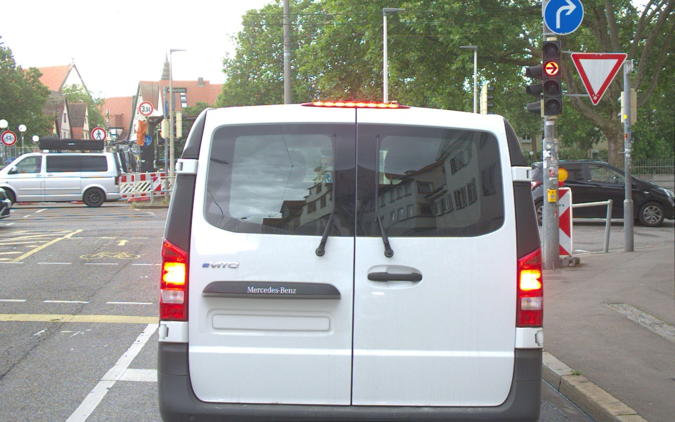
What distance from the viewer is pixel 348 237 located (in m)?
5.49

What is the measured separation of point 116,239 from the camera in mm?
23373

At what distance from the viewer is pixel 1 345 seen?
1039 centimetres

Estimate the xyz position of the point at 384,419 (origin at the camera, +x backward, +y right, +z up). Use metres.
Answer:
(-5.46, 0.23, -0.95)

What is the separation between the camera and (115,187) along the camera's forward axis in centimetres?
4139

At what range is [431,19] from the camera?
42195 mm

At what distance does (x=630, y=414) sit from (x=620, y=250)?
14036 millimetres

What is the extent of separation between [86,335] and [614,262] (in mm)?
10548

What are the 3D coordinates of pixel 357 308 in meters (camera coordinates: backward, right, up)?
(-5.46, 0.10, -0.46)

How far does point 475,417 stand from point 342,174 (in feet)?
4.10

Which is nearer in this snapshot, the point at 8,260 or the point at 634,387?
the point at 634,387

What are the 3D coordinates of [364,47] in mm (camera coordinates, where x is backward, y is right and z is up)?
(-48805, 1165, 6412)

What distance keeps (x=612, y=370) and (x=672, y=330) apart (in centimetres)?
289

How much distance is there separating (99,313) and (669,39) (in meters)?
40.6

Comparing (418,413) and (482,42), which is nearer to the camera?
(418,413)

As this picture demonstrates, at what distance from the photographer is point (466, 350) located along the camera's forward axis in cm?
545

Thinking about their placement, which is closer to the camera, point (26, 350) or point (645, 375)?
point (645, 375)

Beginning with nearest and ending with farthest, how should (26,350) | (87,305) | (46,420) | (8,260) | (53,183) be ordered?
(46,420)
(26,350)
(87,305)
(8,260)
(53,183)

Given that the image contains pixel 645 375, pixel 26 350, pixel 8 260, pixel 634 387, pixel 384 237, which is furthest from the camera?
pixel 8 260

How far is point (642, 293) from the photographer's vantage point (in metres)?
14.5

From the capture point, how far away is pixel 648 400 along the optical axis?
7.85 m

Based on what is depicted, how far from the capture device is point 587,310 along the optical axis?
12.9 m

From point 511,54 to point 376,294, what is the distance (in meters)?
44.4
